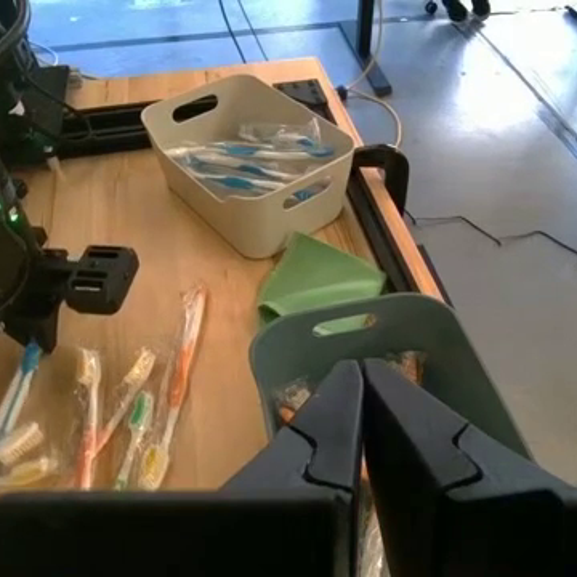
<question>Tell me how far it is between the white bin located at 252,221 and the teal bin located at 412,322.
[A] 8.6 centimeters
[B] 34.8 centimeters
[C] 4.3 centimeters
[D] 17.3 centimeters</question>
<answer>D</answer>
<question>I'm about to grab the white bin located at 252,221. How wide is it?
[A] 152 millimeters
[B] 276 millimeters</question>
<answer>A</answer>
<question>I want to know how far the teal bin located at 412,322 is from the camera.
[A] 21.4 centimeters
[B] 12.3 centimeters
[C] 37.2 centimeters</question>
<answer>C</answer>
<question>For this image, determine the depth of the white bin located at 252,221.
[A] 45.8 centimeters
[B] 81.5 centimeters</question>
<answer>A</answer>
